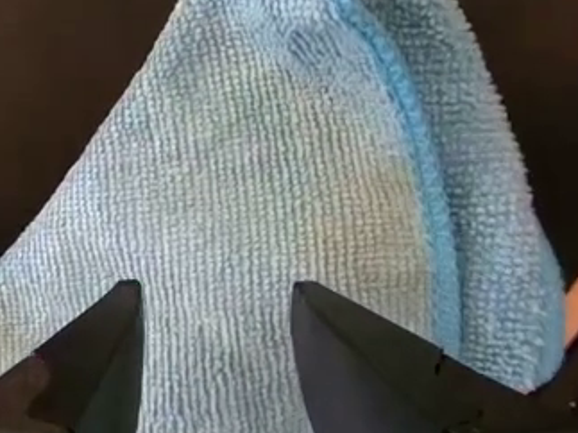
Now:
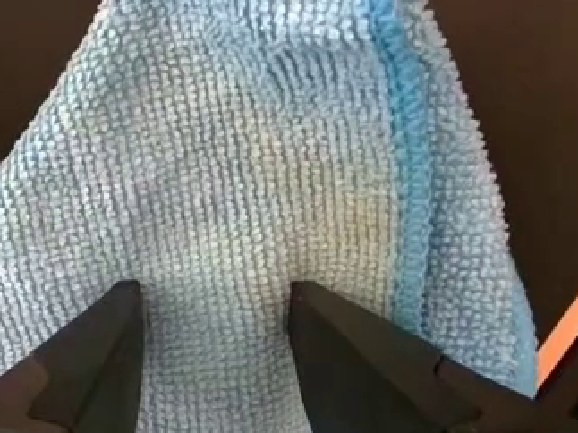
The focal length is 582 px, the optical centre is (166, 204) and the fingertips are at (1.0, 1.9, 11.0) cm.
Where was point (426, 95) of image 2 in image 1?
[413, 69]
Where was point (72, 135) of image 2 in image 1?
[149, 97]
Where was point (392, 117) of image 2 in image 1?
[386, 86]
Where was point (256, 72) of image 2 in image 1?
[284, 51]
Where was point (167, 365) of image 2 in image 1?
[212, 303]
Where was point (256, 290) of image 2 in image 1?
[293, 238]
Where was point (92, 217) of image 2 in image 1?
[161, 165]
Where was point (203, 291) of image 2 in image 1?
[249, 238]
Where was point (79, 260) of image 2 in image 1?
[146, 200]
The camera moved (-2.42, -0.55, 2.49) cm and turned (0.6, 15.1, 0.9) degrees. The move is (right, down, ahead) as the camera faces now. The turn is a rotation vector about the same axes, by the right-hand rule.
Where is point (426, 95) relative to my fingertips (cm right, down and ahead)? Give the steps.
In image 1: (413, 69)
Lens distortion: small
Corrected for the turn = (413, 69) rotated by (-0.6, -15.1, -0.9) degrees = (244, 82)
Parallax in x = 244 - 426 = -182 px
Pixels from centre = 244 - 166 = 78 px
Depth = (focal length * move right - pixels from centre * move ahead) / parallax = (582 * (-2.42) - 78 * 2.49) / (-182) = (-1408.44 - 194.22) / (-182) = -1602.66 / (-182) = 8.8 cm
Right of the camera = (x - centre x) * depth / focal length = (426 - 166) * 8.8 / 582 = 3.9 cm
Down from the camera = (y - centre y) * depth / focal length = (95 - 204) * 8.8 / 582 = -1.6 cm
From the fingertips = (right, down, depth) - fingertips = (3.9, -1.6, 8.8) - (1.0, 1.9, 11.0) = (2.9, -3.5, -2.2) cm
Is that point where the fingertips would close? no
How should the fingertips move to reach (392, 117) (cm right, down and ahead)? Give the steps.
In image 1: (386, 86)
Lens distortion: small
Corrected for the turn = (386, 86) rotated by (-0.6, -15.1, -0.9) degrees = (221, 97)
Parallax in x = 221 - 392 = -171 px
Pixels from centre = 221 - 166 = 55 px
Depth = (focal length * move right - pixels from centre * move ahead) / parallax = (582 * (-2.42) - 55 * 2.49) / (-171) = (-1408.44 - 136.95) / (-171) = -1545.39 / (-171) = 9.0 cm
Right of the camera = (x - centre x) * depth / focal length = (392 - 166) * 9.0 / 582 = 3.5 cm
Down from the camera = (y - centre y) * depth / focal length = (117 - 204) * 9.0 / 582 = -1.3 cm
From the fingertips = (right, down, depth) - fingertips = (3.5, -1.3, 9.0) - (1.0, 1.9, 11.0) = (2.5, -3.2, -2.0) cm
Is that point where the fingertips would close? no
